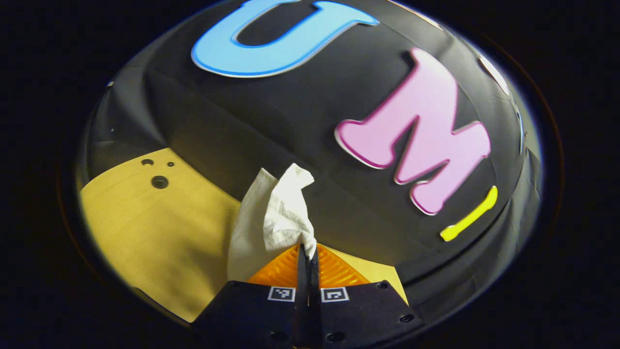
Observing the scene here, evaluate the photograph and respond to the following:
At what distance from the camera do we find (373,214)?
0.323 meters

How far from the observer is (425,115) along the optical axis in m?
0.198

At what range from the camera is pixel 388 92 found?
191 millimetres

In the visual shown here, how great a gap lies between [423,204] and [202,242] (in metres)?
0.505

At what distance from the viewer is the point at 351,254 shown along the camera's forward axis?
46.0 cm

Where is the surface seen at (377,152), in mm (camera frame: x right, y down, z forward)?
(117, -48, 245)

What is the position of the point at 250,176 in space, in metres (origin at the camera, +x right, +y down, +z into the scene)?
(-0.131, -0.003, 0.328)

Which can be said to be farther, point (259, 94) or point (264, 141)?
point (264, 141)

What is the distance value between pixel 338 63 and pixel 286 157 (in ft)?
0.695

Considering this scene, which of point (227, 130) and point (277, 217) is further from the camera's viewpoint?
point (227, 130)

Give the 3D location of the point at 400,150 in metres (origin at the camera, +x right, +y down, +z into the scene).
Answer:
(0.160, -0.054, 0.236)

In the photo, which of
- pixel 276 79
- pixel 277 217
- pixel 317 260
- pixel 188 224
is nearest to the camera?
pixel 317 260

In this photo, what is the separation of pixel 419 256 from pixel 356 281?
0.612m

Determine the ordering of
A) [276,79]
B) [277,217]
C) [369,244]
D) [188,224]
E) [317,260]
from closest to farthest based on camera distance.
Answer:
[317,260] → [277,217] → [276,79] → [188,224] → [369,244]

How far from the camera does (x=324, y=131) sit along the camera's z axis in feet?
0.793

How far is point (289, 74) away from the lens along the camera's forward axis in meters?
0.194

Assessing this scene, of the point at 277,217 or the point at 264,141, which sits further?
the point at 264,141

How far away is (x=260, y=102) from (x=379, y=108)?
197mm

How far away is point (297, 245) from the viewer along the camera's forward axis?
0.127m

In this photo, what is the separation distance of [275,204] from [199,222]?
0.895 ft

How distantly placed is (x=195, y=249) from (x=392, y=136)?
1.472 ft

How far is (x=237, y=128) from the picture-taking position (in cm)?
26.0

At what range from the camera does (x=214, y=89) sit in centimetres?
21.4
